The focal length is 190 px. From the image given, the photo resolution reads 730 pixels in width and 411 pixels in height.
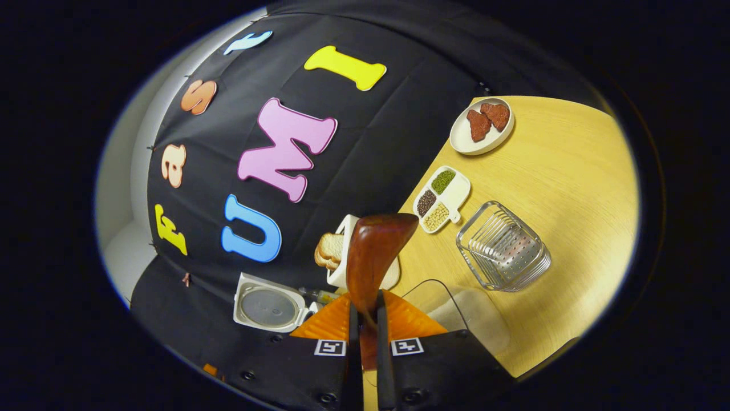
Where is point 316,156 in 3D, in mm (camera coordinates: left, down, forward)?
(170, -209, 600)

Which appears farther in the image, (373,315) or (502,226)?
(502,226)

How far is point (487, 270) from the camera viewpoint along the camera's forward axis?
0.221 m

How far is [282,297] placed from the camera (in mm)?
468

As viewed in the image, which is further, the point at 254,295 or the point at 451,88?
the point at 451,88

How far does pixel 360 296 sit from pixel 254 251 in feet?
2.700

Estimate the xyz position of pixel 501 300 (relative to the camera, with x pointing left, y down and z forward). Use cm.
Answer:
(-18.8, 14.2, 17.1)

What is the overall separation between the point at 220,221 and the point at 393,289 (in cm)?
79.1

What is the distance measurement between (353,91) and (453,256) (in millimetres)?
632

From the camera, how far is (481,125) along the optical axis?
33.6 centimetres

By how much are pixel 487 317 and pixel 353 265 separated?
21.8 cm

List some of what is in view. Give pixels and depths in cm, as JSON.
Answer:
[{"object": "chopstick holder", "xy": [503, 247], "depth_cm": 21.2}, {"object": "wooden spoon", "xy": [374, 252], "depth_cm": 9.0}]

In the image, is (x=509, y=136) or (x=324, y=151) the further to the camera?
(x=324, y=151)

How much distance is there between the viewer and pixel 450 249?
0.327 m

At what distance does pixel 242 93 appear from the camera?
459mm

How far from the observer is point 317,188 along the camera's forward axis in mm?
647

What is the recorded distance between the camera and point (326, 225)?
70.9 cm

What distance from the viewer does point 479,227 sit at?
0.281m
